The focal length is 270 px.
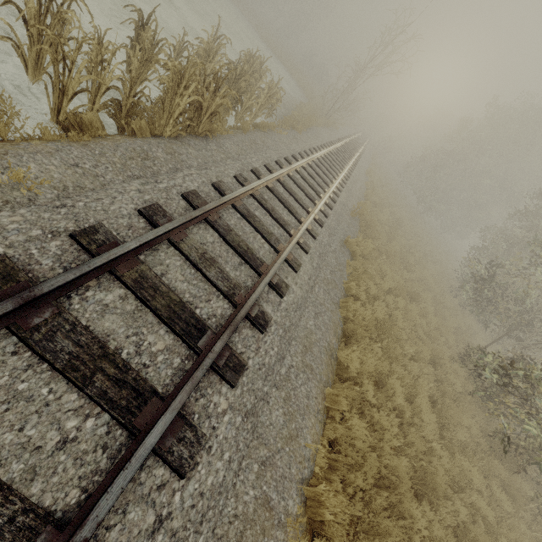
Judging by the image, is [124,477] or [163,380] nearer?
[124,477]

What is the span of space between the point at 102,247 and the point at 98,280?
0.41 meters

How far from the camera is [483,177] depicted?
2719 centimetres

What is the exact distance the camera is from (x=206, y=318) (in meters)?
3.54

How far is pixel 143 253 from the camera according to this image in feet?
11.3

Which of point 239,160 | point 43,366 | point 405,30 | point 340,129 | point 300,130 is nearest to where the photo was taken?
point 43,366

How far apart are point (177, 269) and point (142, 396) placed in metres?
1.66

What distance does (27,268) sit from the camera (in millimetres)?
2520

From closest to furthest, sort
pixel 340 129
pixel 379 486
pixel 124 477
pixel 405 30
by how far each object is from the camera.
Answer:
pixel 124 477 → pixel 379 486 → pixel 405 30 → pixel 340 129

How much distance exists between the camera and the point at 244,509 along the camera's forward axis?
2727 mm

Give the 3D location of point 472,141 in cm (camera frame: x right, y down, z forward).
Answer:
(1906, -1227, 2558)

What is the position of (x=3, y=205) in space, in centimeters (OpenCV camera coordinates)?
(-279, -69, 283)

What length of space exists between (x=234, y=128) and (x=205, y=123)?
2.94 m

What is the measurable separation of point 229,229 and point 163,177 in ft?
4.72

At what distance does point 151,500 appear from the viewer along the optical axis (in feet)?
7.16

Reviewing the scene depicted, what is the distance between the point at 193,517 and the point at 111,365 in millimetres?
1486

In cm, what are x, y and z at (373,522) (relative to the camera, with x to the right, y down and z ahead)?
(143, 354, 381)

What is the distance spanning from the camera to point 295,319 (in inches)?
195

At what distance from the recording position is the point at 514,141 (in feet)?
78.0

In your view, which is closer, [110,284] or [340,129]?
[110,284]

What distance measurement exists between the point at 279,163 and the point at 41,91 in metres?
5.88

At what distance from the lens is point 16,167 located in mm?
3143

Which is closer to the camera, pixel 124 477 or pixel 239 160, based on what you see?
pixel 124 477
